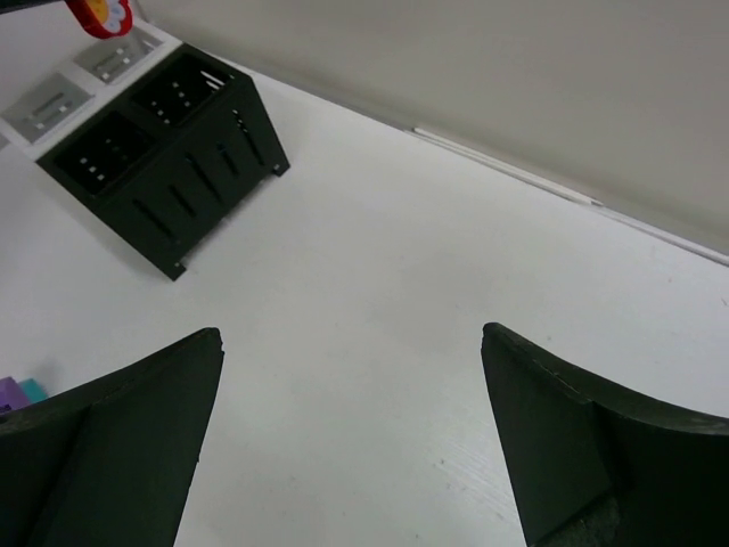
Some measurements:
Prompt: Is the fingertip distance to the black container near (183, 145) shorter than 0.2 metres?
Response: no

